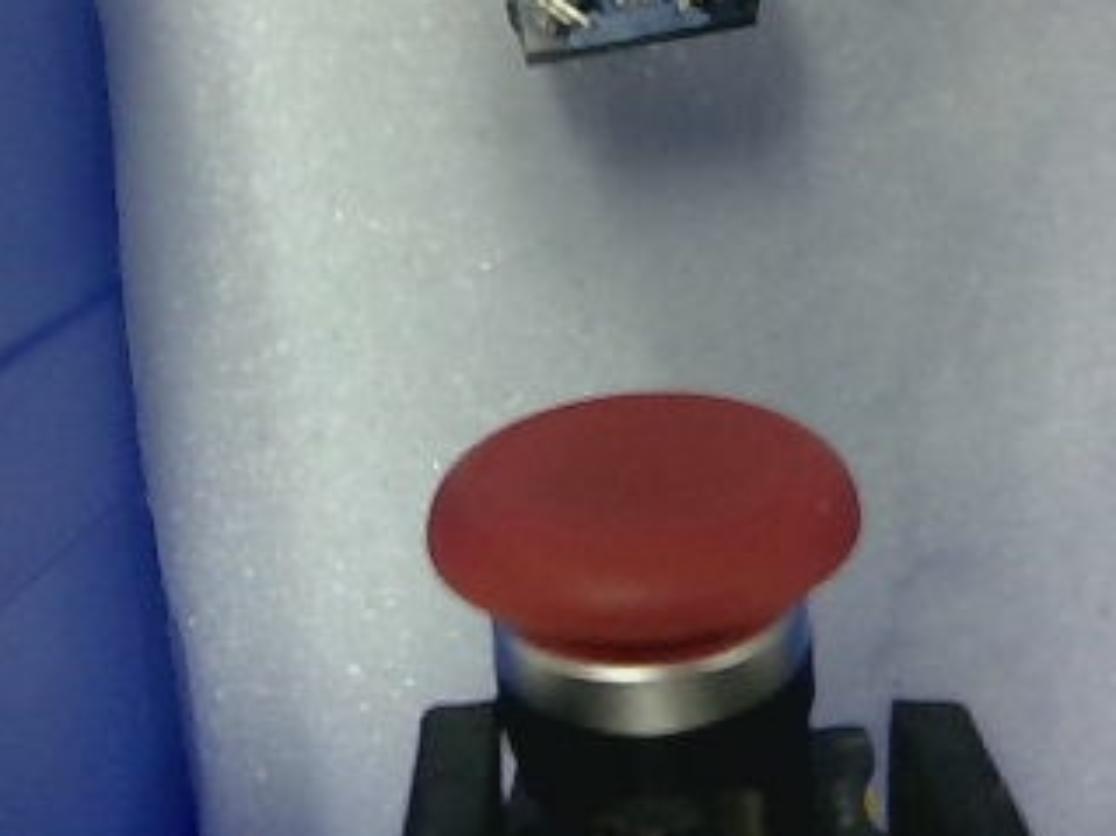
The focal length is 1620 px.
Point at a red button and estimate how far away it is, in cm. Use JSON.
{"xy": [652, 522], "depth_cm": 13.5}
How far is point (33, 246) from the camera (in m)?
0.233
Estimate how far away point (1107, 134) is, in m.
0.251
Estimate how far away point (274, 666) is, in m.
0.276
